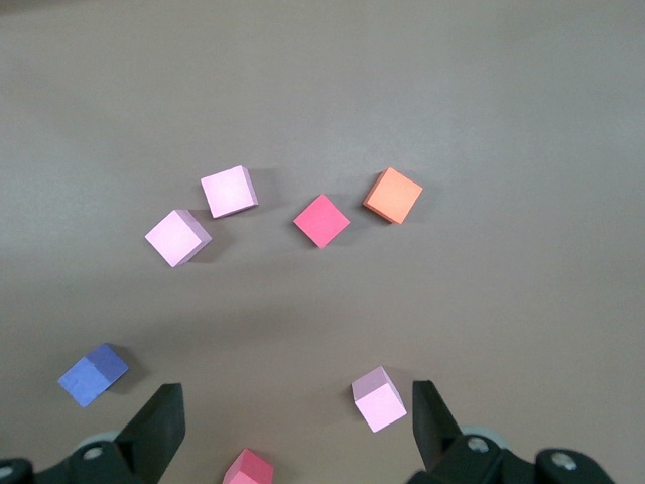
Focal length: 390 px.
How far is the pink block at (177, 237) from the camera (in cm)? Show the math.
Real size ~ 7.1 cm
Edge pixels: (160, 253), (196, 221)
Size in pixels = sqrt((196 - 160)**2 + (253 - 221)**2) = 48 px
Depth = focal length * real size / size in pixels = 390 * 7.1 / 48 = 57.7 cm
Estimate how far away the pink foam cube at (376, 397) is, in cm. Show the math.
Real size ~ 8.1 cm
Edge pixels: (364, 376), (391, 422)
Size in pixels = sqrt((391 - 364)**2 + (422 - 376)**2) = 53 px
Depth = focal length * real size / size in pixels = 390 * 8.1 / 53 = 59.6 cm
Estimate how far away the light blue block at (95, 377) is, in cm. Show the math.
Real size ~ 5.8 cm
Edge pixels: (80, 360), (106, 389)
Size in pixels = sqrt((106 - 80)**2 + (389 - 360)**2) = 39 px
Depth = focal length * real size / size in pixels = 390 * 5.8 / 39 = 58.0 cm
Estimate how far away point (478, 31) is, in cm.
60.5
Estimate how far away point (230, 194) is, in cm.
56.5
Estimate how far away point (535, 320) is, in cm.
65.5
